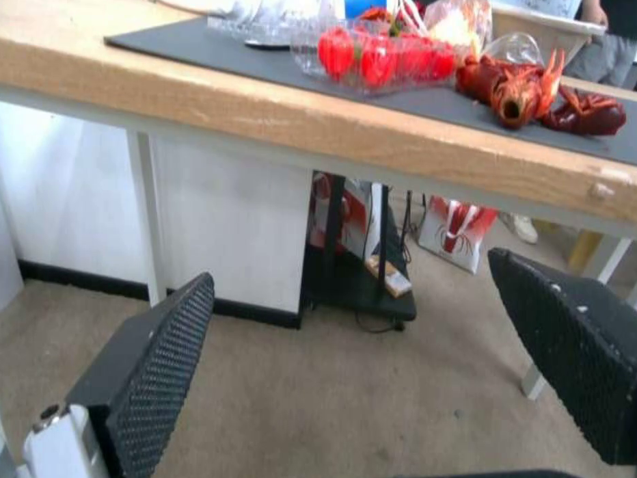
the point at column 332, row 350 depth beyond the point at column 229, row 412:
0.206 metres.
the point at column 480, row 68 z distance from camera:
0.297 metres.
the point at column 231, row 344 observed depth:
1.023 metres.
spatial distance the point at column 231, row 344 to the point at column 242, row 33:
0.855 metres.
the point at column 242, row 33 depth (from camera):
0.284 metres.
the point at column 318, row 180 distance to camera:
1.155 metres.
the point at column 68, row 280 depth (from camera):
1.080 metres.
